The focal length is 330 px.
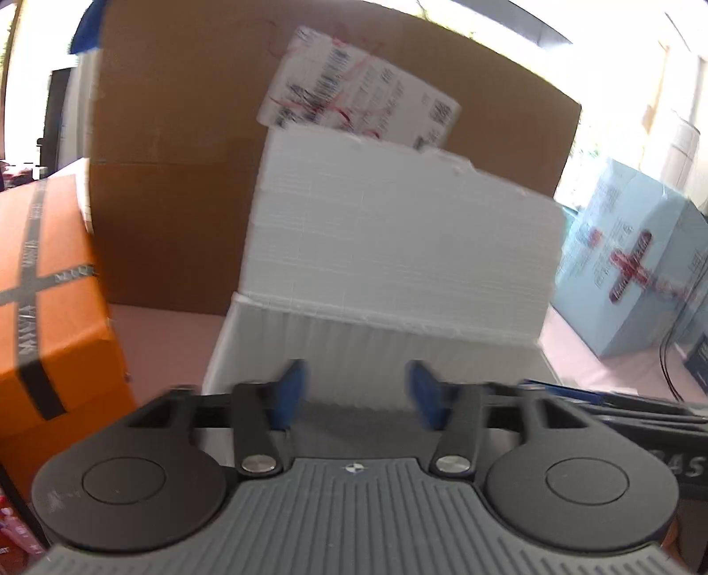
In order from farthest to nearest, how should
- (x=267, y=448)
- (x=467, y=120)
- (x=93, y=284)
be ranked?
(x=467, y=120)
(x=93, y=284)
(x=267, y=448)

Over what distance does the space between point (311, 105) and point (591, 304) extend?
468 mm

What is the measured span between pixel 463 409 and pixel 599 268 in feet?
1.527

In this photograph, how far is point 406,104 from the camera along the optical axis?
20.6cm

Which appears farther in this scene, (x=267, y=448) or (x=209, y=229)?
(x=209, y=229)

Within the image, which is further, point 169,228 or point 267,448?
point 169,228

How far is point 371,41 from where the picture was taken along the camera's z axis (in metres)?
0.177

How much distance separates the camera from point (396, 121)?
0.697ft

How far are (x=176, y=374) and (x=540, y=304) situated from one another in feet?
0.897

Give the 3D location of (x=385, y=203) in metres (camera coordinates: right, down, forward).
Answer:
(0.016, -0.047, 0.178)

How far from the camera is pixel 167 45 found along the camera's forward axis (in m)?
0.149

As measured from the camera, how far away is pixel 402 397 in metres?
0.225

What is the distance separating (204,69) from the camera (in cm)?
16.6

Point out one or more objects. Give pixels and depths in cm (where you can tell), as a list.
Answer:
- orange box [49,292]
- pale blue carton [632,264]: 34.0 cm
- large brown cardboard box [176,147]: 19.1 cm
- shipping label [358,103]: 20.1 cm
- white corrugated box [381,350]: 20.0 cm

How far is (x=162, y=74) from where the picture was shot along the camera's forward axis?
0.159 metres

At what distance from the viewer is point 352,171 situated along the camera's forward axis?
0.172 metres

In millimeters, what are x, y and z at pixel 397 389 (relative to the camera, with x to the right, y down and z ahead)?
(29, 70, 220)

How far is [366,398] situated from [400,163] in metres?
0.154
